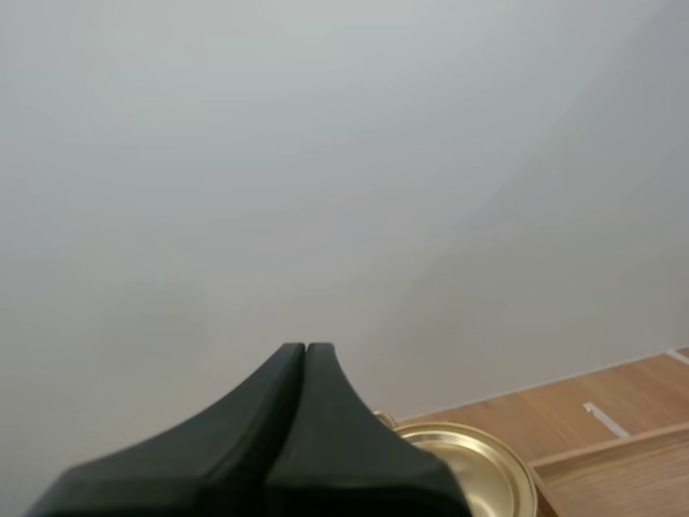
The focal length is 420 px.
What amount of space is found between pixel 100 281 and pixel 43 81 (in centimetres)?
21.6

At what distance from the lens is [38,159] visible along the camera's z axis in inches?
17.20

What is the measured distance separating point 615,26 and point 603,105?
8.6 cm

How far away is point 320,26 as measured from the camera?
43.8cm

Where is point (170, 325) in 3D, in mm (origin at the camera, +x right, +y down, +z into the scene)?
(-218, 82, 501)

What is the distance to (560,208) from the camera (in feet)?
1.72

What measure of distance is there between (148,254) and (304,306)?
0.622ft

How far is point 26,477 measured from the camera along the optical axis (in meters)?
0.52

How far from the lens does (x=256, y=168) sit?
0.47 meters

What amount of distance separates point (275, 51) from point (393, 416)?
472 mm

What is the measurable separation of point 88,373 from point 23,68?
0.34 meters

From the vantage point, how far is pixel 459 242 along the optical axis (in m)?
0.52

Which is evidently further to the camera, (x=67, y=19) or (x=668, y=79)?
(x=668, y=79)

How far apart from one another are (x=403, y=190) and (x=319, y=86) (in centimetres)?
14.9

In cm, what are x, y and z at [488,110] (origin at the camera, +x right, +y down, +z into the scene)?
(15.8, -17.1, 48.5)

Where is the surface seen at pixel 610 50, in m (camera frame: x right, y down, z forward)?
(0.304, -0.244, 0.487)

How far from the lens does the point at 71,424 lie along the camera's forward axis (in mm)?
515

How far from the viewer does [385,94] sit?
18.36 inches

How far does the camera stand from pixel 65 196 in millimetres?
449

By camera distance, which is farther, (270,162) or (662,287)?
(662,287)
